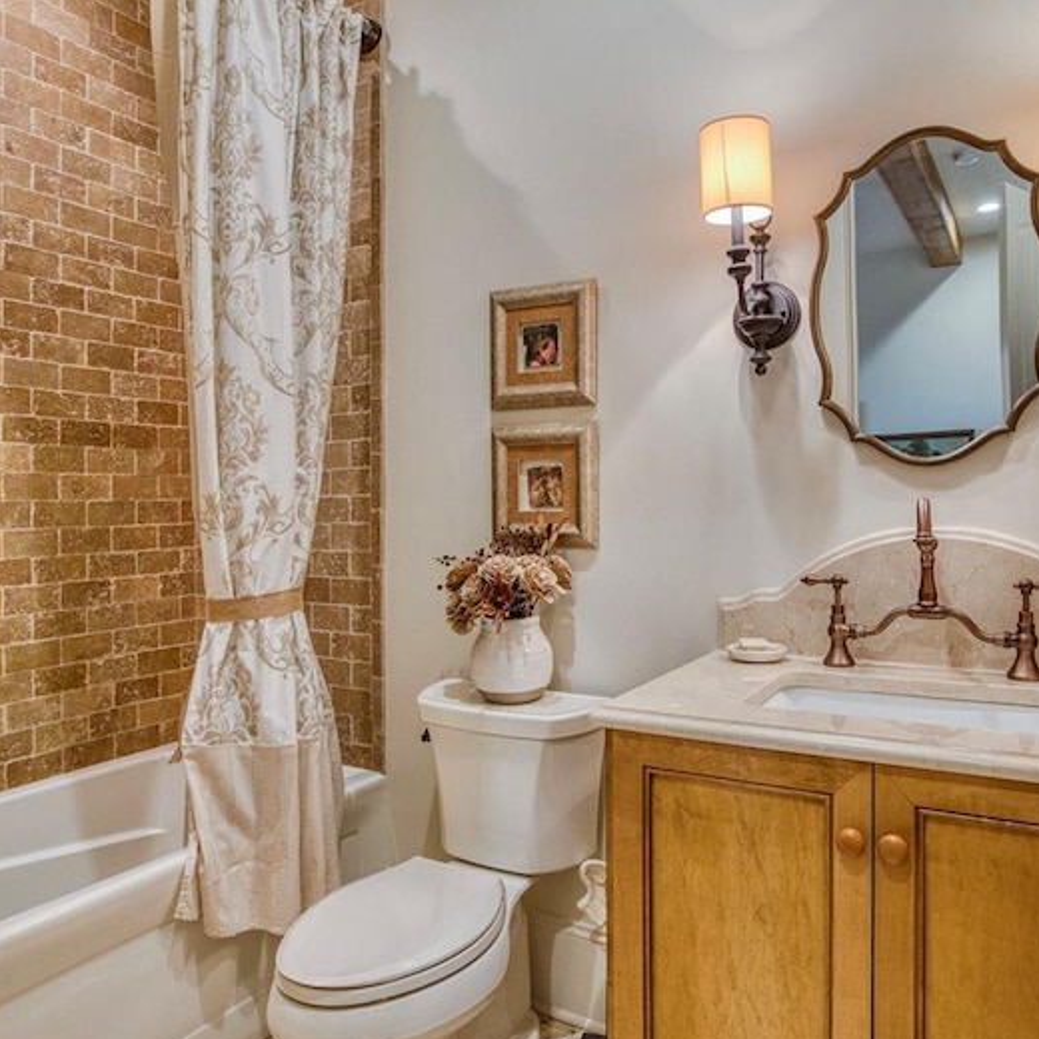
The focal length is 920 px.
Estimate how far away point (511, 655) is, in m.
2.002
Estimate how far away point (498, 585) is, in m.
1.974
